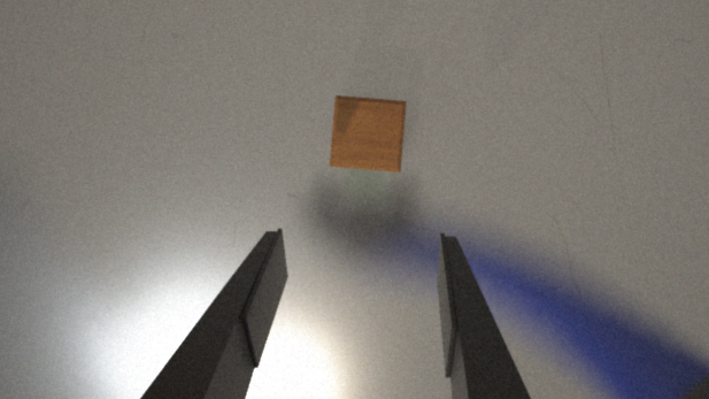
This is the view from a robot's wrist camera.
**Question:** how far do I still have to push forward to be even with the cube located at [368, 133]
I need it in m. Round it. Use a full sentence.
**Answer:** The forward distance from the fingertips along the gripper's axis to the cube located at [368, 133] is 0.06 metres.

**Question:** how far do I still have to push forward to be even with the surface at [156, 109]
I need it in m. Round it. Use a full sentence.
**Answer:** The forward distance from the fingertips along the gripper's axis to the surface at [156, 109] is 0.08 metres.

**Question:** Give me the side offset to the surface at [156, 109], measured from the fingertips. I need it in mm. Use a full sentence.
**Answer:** The lateral shift required before the jaws line up with the surface at [156, 109] is 99 millimetres to the left.

